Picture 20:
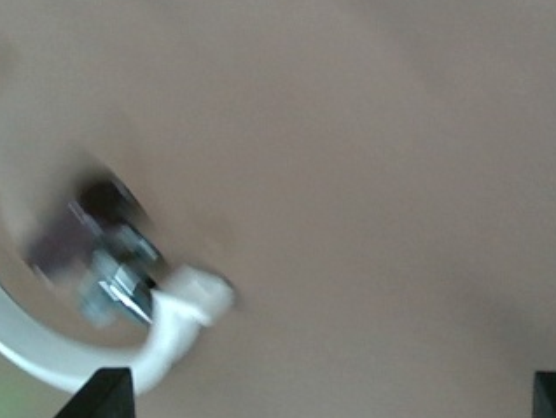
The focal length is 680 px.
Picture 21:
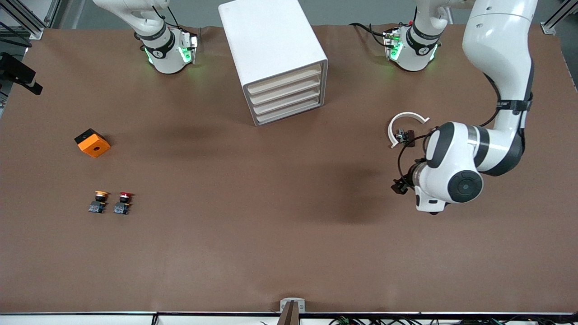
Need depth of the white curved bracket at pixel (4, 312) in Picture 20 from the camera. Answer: around 16.9 in
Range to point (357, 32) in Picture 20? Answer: around 10.2 in
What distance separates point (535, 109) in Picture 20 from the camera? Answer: around 9.5 in
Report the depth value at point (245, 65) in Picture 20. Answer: around 11.3 in
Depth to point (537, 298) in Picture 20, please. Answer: around 11.0 in
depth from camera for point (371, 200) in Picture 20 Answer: around 11.5 in
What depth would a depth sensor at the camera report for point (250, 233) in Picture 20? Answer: around 13.0 in
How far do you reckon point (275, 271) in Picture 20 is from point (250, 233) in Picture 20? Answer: around 0.9 in
